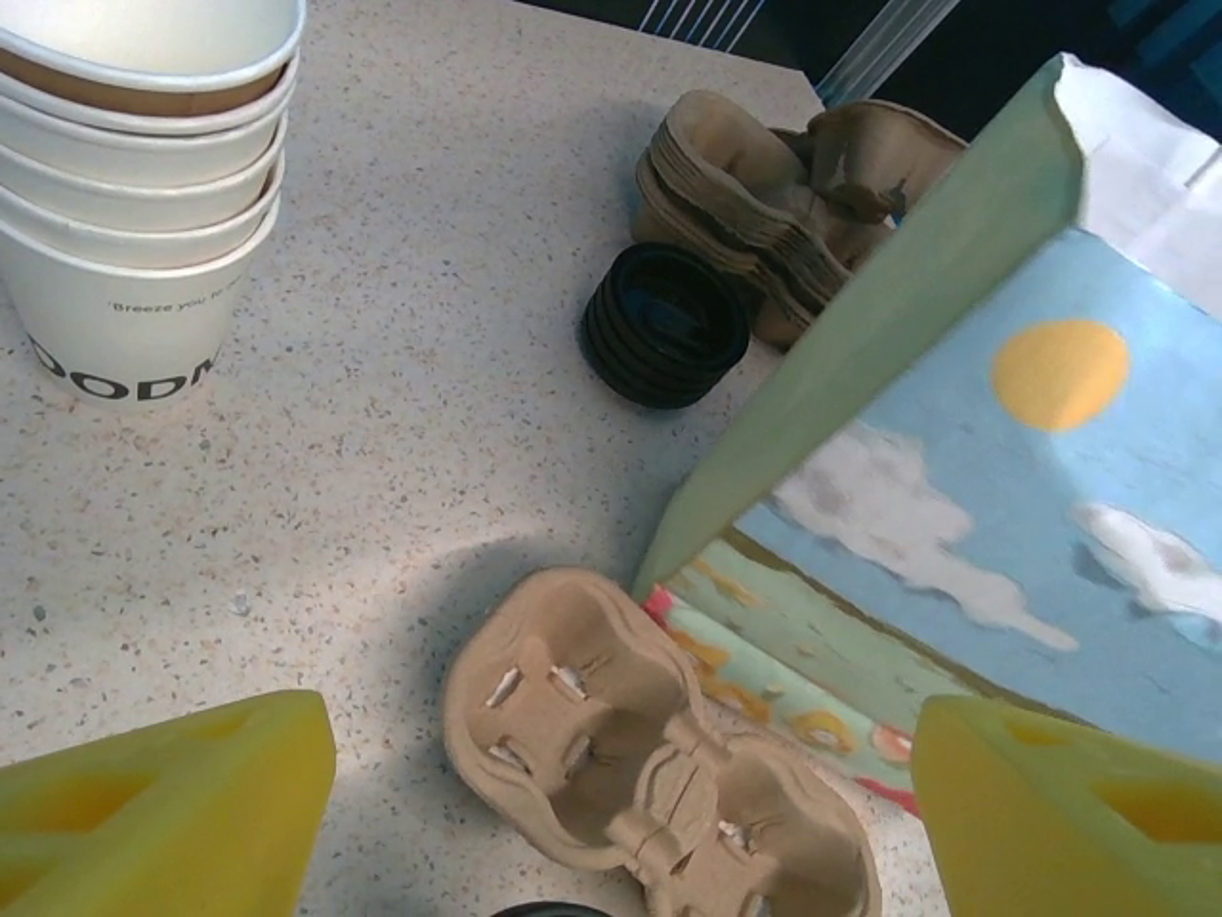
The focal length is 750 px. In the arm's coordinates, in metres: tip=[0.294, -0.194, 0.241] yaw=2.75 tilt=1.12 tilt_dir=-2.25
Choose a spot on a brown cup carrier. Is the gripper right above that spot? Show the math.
Brown cup carrier: at (579, 734)
Where the gripper would land: (295, 850)
Error right in the image ≈ 0.110 m
Error up in the image ≈ 0.052 m
Image right, in the arm's axes = (cos(yaw), sin(yaw)) = (cos(2.75), sin(2.75)) = (-0.924, 0.382)
Image up, in the arm's axes = (-sin(yaw), cos(yaw)) = (-0.382, -0.924)
Move = error right * image right + error up * image up = 0.110 * (-0.924, 0.382) + 0.052 * (-0.382, -0.924) = (-0.122, -0.006) m
Target = tip + move = (0.294, -0.194) + (-0.122, -0.006) = (0.172, -0.200) m
Distance to move = sqrt((-0.122)^2 + (-0.006)^2) = 0.122 m
Lined up (within 0.02 m)? 0.122 >= 0.02, so no
